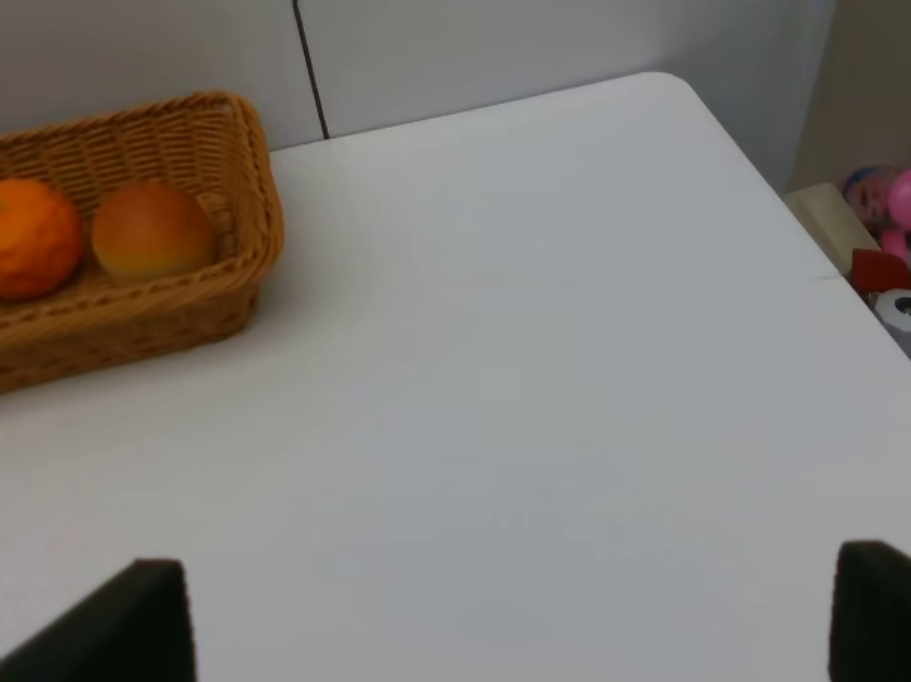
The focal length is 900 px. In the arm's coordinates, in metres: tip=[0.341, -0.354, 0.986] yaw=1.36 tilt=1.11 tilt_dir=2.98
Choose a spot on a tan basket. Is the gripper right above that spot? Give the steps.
Tan basket: at (226, 286)
Going straight down, the gripper lands: below the image
Gap right in the image ≈ -0.160 m
Gap up in the image ≈ 0.294 m
Image right, in the arm's axes = (cos(yaw), sin(yaw)) = (cos(1.36), sin(1.36)) = (0.209, 0.978)
Image up, in the arm's axes = (-sin(yaw), cos(yaw)) = (-0.978, 0.209)
Move = gap right × image right + gap up × image up = -0.160 × (0.209, 0.978) + 0.294 × (-0.978, 0.209) = (-0.321, -0.095) m
Goal = tip + move = (0.341, -0.354) + (-0.321, -0.095) = (0.020, -0.449) m
Length of the move = √((-0.321)² + (-0.095)²) = 0.335 m
Lined up (within 0.02 m)? 0.335 ≥ 0.02, so no
